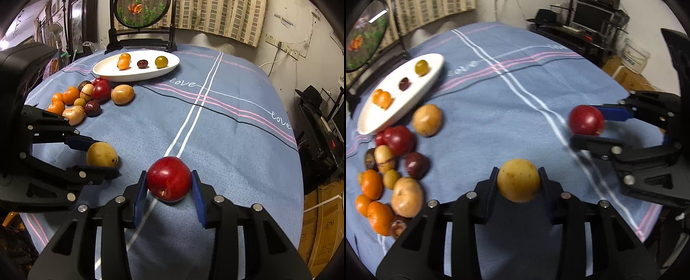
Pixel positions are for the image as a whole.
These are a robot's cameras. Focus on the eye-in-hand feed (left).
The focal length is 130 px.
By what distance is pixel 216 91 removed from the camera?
0.263 m

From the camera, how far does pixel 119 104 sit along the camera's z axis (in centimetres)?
23.2

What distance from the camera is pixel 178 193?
0.314ft

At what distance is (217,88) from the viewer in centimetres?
27.3

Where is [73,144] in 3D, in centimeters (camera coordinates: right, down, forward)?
(-11.2, 0.4, 12.4)

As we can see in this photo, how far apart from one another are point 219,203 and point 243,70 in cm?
47.7

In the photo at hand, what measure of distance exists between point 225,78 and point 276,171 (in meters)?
0.271

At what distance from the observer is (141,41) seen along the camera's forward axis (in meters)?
0.502

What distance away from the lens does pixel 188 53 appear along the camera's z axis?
463mm

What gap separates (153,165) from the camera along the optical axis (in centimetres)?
11.0

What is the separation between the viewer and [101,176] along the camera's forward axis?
4.57 inches

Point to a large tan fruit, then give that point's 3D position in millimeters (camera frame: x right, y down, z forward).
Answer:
(123, 94), at (-86, -83, 218)

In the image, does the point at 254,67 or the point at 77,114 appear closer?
the point at 77,114

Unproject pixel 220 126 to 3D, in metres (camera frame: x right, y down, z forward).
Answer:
(0.080, -0.022, 0.199)

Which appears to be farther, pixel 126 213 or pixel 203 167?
pixel 203 167

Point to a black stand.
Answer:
[140, 28]

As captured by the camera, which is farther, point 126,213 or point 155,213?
point 155,213

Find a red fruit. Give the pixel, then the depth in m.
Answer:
(169, 179), 0.095 m

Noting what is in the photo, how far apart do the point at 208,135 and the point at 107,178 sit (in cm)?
14.5

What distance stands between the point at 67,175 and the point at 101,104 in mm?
190

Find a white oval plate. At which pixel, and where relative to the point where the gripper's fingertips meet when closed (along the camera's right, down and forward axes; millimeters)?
[137, 74], offset (-70, -175, 118)
